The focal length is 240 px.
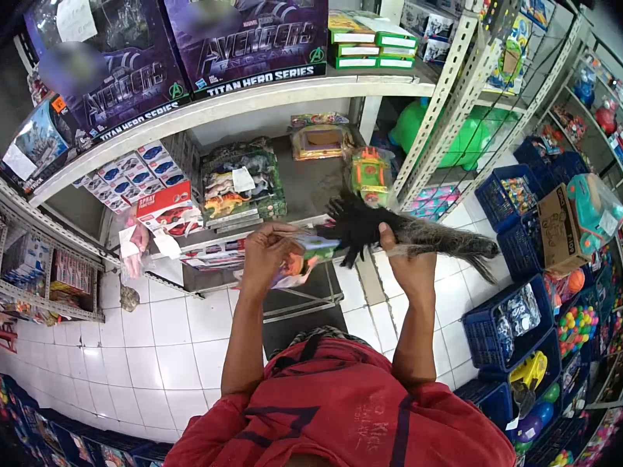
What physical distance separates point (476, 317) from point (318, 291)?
1.061 metres

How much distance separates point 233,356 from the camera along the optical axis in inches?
12.66

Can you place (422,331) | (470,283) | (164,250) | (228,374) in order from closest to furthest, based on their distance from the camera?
1. (422,331)
2. (228,374)
3. (164,250)
4. (470,283)

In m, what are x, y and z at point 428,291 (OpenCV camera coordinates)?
(0.146, 0.072, 0.266)

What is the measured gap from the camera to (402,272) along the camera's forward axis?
10.37 inches

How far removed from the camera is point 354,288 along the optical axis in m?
1.324

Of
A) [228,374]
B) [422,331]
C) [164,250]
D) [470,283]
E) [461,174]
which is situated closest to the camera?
[422,331]

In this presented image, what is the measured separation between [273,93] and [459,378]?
5.619 ft

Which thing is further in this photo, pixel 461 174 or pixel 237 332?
pixel 461 174

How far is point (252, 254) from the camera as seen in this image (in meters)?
0.326

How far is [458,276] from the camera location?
1448 mm

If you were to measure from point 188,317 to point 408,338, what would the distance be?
145.4 centimetres

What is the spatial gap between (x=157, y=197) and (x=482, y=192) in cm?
218.6

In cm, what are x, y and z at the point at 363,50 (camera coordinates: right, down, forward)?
(9.0, -31.5, 31.5)

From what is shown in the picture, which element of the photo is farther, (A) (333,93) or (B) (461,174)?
(B) (461,174)

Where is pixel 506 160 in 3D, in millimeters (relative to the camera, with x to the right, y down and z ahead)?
(1883, -706, 1660)

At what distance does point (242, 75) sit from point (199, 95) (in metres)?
0.069

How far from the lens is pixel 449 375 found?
113.2 centimetres

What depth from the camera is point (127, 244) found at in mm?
629

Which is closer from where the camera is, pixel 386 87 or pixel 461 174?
pixel 386 87

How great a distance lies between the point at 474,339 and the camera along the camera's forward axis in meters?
1.177

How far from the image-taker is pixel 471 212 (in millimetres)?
1652

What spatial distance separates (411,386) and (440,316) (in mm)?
1339
